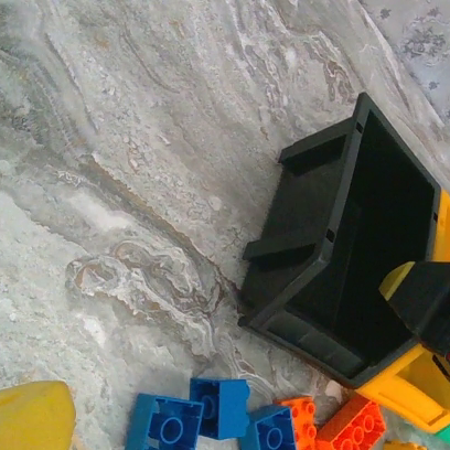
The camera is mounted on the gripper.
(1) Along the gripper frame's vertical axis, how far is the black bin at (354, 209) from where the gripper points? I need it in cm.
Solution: 6.8 cm down
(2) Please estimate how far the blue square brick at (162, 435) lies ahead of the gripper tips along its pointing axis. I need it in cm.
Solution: 9.2 cm
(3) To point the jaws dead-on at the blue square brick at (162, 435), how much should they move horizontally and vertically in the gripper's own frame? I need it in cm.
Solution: 6.6 cm left; 11.8 cm down
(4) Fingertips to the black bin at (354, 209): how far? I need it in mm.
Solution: 310 mm
